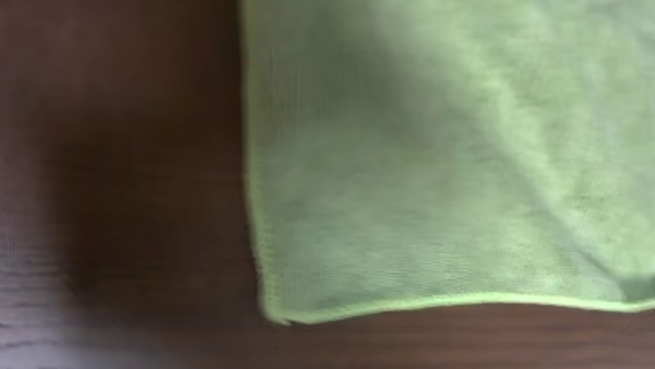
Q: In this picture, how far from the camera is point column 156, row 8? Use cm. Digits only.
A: 17.5
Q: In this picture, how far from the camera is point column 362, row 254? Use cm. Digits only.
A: 19.4
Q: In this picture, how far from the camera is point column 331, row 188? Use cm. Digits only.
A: 19.2
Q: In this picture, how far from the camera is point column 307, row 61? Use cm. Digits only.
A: 19.1
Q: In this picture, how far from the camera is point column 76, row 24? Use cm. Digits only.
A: 16.7
